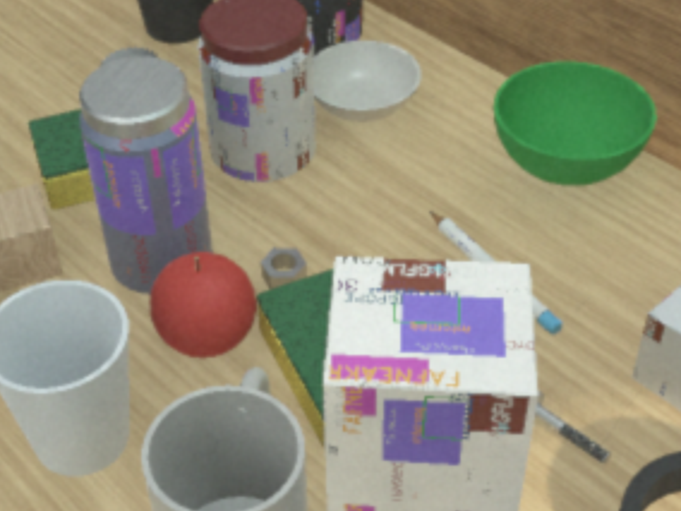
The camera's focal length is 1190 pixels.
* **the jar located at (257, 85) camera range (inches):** 29.8
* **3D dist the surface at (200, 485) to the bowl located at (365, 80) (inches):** 15.2
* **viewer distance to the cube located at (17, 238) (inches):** 28.6
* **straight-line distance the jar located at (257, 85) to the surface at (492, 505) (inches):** 14.4
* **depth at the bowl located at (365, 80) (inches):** 35.3
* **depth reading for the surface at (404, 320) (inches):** 17.8
